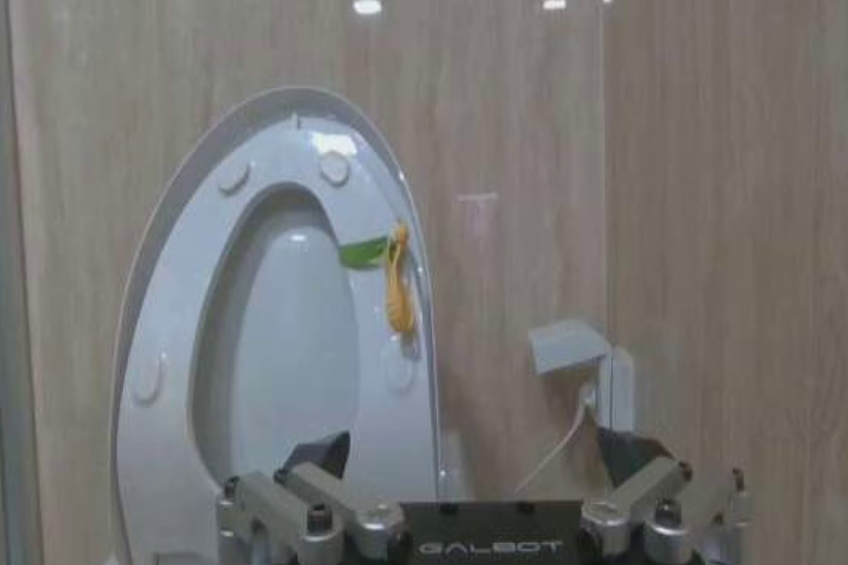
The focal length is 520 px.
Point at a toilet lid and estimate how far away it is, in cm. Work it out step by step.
Pixel: (256, 344)
Edge pixels: (117, 340), (431, 318)
Apparent size = √((431 − 117)² + (340 − 318)²) = 315 px
Physical size ≈ 37.9 cm
Distance = focal length × physical size ÷ apparent size = 520 × 37.9 ÷ 315 = 62.6 cm
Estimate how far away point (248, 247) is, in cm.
66.2
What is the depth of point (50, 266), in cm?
95.3
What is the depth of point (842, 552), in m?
0.374
